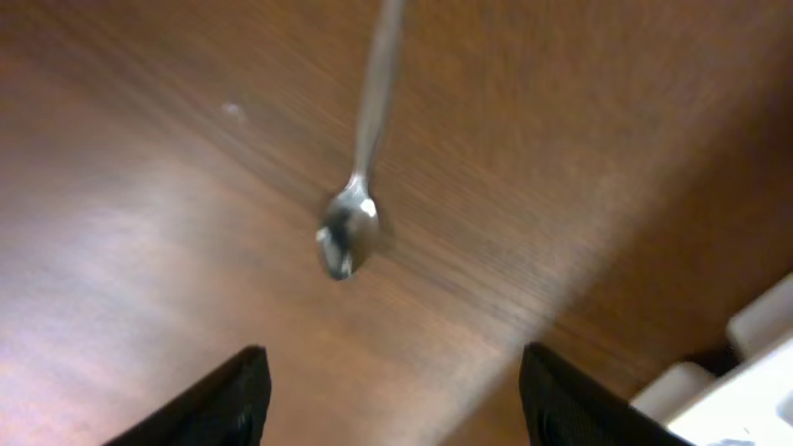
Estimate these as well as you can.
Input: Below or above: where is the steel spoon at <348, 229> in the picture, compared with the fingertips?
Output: above
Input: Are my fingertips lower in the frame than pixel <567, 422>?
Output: no
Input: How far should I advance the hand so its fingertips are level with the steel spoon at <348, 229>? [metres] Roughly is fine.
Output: 0.10 m
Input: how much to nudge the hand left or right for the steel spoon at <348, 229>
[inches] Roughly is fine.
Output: 1 in left
